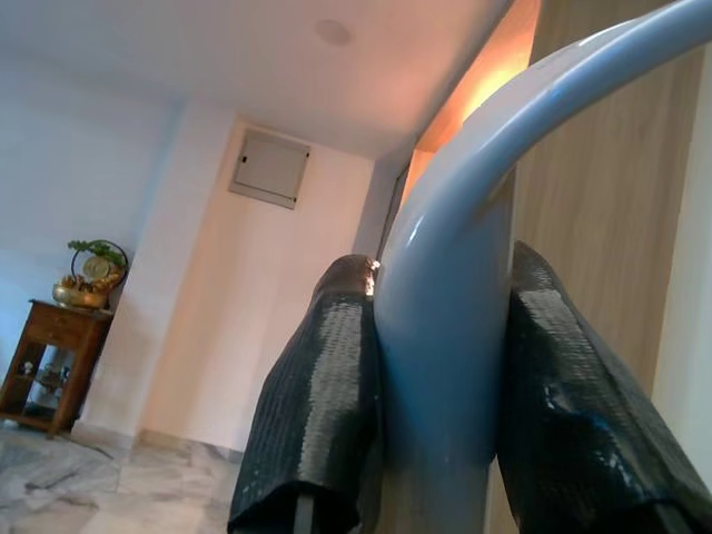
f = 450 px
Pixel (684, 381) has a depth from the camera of 33.0 inches.
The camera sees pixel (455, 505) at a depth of 2.9 inches.
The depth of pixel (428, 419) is 2.7 inches.
